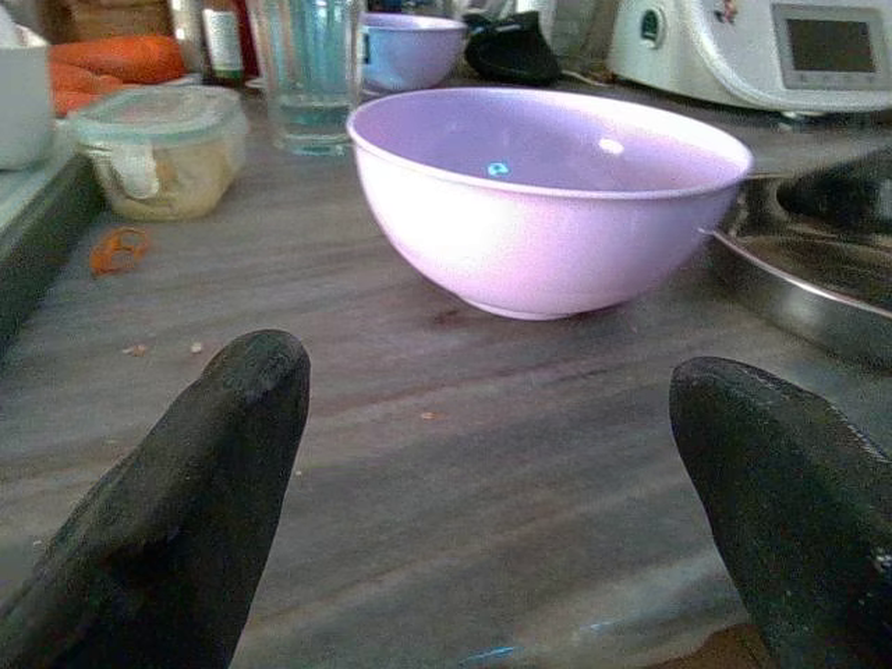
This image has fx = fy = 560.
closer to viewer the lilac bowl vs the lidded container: The lilac bowl.
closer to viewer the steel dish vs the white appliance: The steel dish.
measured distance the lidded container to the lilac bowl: 0.186 m.
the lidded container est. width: 0.070 m.
